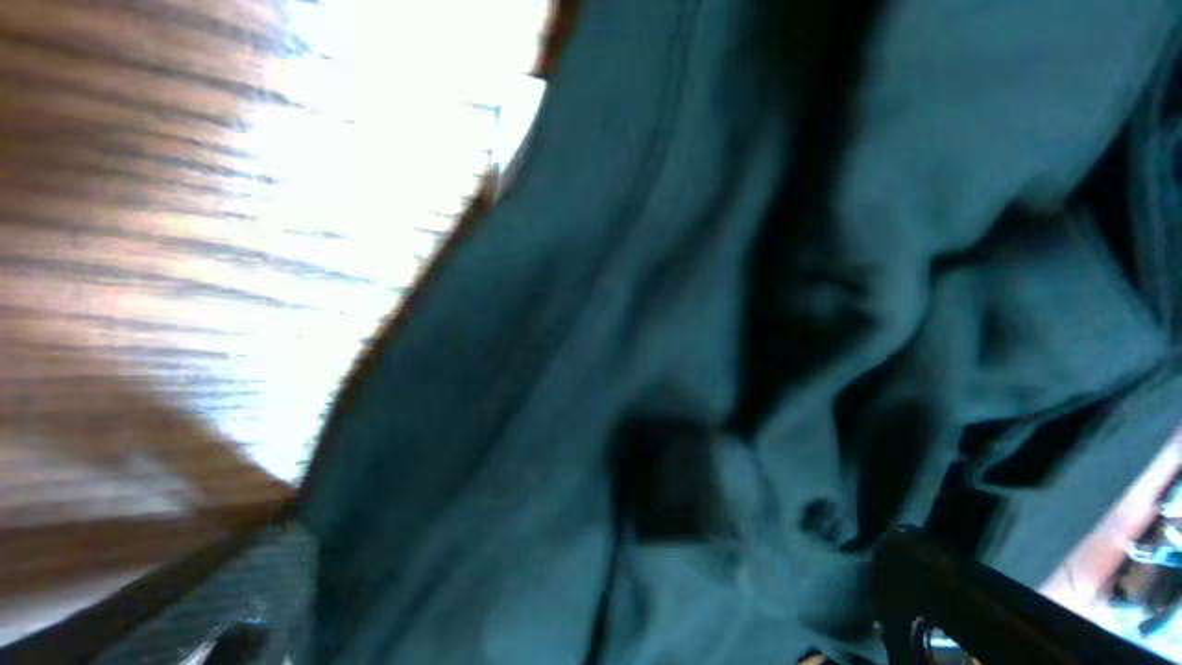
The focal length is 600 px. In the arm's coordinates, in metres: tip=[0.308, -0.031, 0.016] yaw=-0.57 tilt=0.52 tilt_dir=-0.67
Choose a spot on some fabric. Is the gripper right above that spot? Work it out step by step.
Fabric: at (782, 279)
Spot straight below the gripper: (531, 468)
Gap right in the picture ≈ 0.051 m
Gap up in the picture ≈ 0.029 m
Picture right, in the arm's axes = (cos(yaw), sin(yaw)) = (cos(-0.57), sin(-0.57)) = (0.842, -0.540)
Picture up, in the arm's axes = (-sin(yaw), cos(yaw)) = (0.540, 0.842)
Move = gap right × picture right + gap up × picture up = 0.051 × (0.842, -0.540) + 0.029 × (0.540, 0.842) = (0.059, -0.003) m
Target = tip + move = (0.308, -0.031) + (0.059, -0.003) = (0.367, -0.034) m
Distance to move = √(0.059² + (-0.003)²) = 0.059 m
Lined up (within 0.02 m)? 0.059 ≥ 0.02, so no
